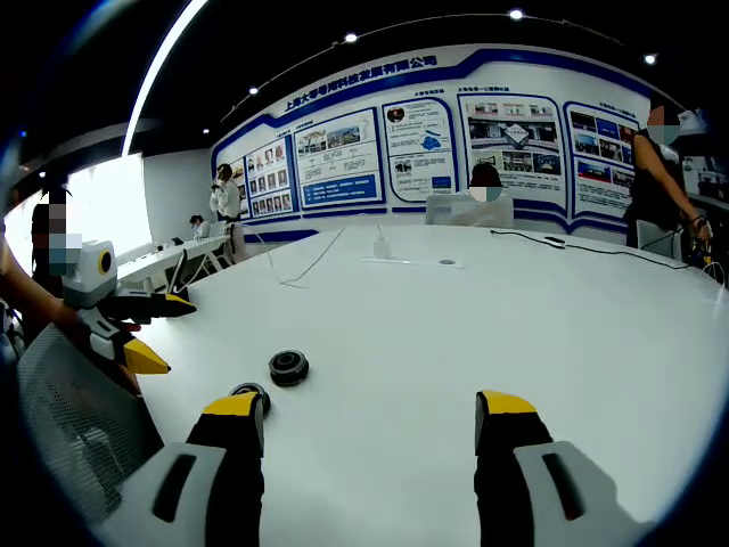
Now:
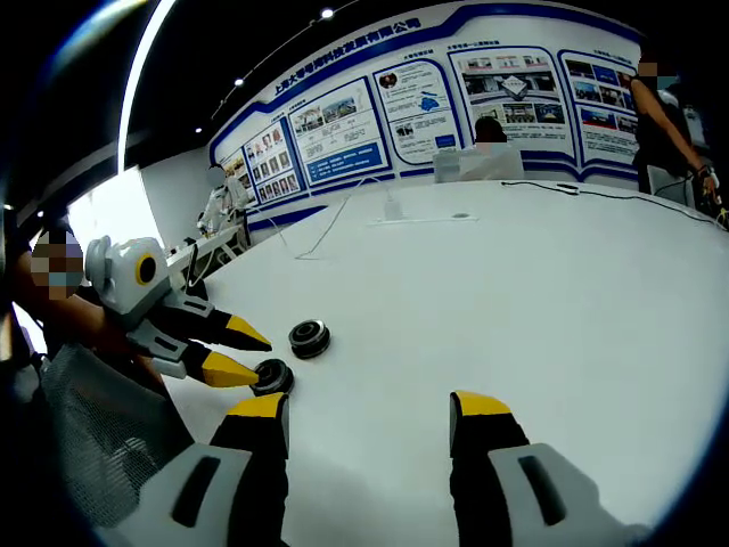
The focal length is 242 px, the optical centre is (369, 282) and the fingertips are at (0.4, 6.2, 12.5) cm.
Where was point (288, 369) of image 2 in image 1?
[267, 396]
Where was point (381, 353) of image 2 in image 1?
[358, 391]
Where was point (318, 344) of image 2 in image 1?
[297, 375]
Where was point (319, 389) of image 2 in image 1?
[297, 418]
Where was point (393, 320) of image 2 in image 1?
[372, 360]
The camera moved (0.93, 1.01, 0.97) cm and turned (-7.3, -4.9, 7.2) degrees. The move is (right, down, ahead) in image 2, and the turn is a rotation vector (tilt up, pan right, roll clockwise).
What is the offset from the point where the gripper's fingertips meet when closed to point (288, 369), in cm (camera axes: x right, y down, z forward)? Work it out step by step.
Same point in image 1: (267, 396)
Lens distortion: too large to triangulate
Depth ≈ 20.0 cm
Right of the camera ≈ -7.3 cm
Down from the camera ≈ 7.9 cm
From the fingertips = (right, down, depth) − fingertips = (-7.3, 7.9, 20.0) − (0.4, 6.2, 12.5) = (-7.7, 1.7, 7.5) cm
If I closed now, would that point be between the fingertips? no
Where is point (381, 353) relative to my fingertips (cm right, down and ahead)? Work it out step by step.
Same point in image 1: (358, 391)
Lens distortion: small
Corrected for the turn = (358, 391) rotated by (7.3, 4.9, -7.2) degrees = (390, 355)
Parallax in x = 390 − 381 = 9 px, too small to triangulate
Depth ≈ 21.5 cm
Right of the camera ≈ 1.1 cm
Down from the camera ≈ 6.5 cm
From the fingertips = (right, down, depth) − fingertips = (1.1, 6.5, 21.5) − (0.4, 6.2, 12.5) = (0.7, 0.3, 9.0) cm
If I closed now, would that point be between the fingertips? no
